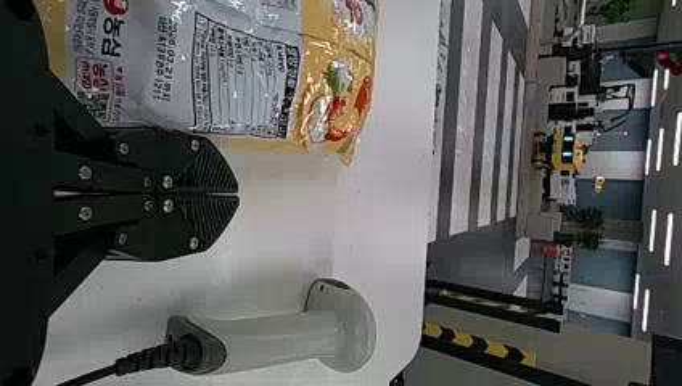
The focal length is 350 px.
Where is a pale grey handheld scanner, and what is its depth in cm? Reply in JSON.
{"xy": [327, 333], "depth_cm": 25.6}
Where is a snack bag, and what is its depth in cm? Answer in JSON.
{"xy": [246, 71], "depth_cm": 18.3}
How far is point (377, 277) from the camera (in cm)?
43.6
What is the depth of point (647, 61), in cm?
493.4
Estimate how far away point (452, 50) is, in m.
2.770
